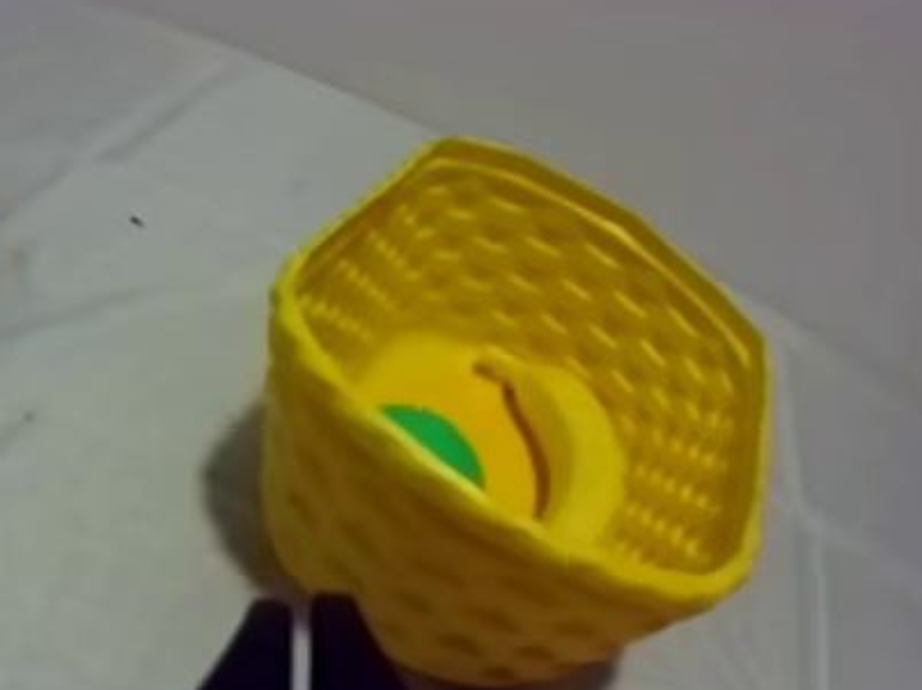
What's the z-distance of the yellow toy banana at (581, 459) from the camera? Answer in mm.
375
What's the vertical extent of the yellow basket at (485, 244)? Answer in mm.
101
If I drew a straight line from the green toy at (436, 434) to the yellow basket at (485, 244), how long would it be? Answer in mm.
92
